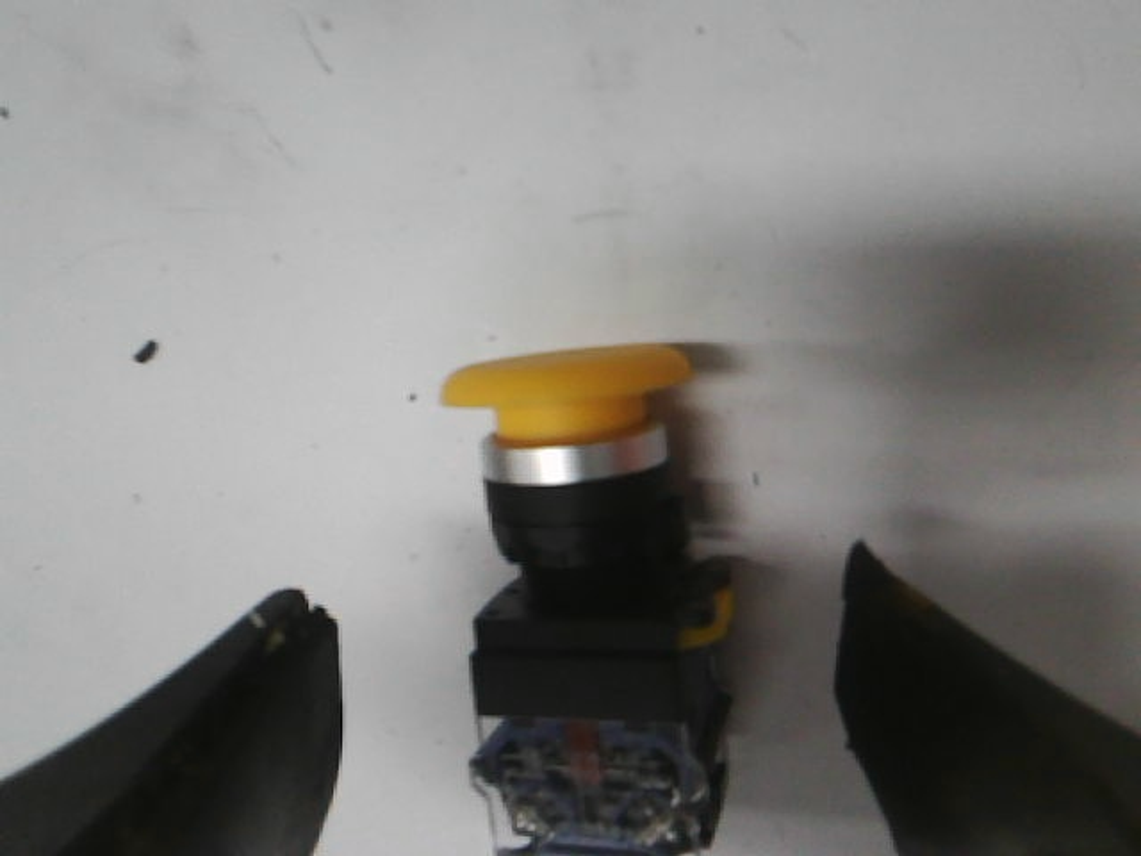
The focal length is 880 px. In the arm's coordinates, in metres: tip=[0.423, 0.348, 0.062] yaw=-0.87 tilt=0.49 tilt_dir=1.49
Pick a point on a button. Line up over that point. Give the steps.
Button: at (591, 589)
Going straight down, the gripper lands at: (615, 625)
Error right in the picture ≈ -0.004 m
Error up in the picture ≈ 0.005 m
Picture right, in the arm's axes = (cos(yaw), sin(yaw)) = (cos(-0.87), sin(-0.87)) = (0.645, -0.764)
Picture up, in the arm's axes = (-sin(yaw), cos(yaw)) = (0.764, 0.645)
Move = error right × picture right + error up × picture up = -0.004 × (0.645, -0.764) + 0.005 × (0.764, 0.645) = (0.001, 0.006) m
Target = tip + move = (0.423, 0.348) + (0.001, 0.006) = (0.424, 0.354) m
Length of the move = √(0.001² + 0.006²) = 0.006 m
Lined up already (within 0.02 m)? 0.006 < 0.02, so yes
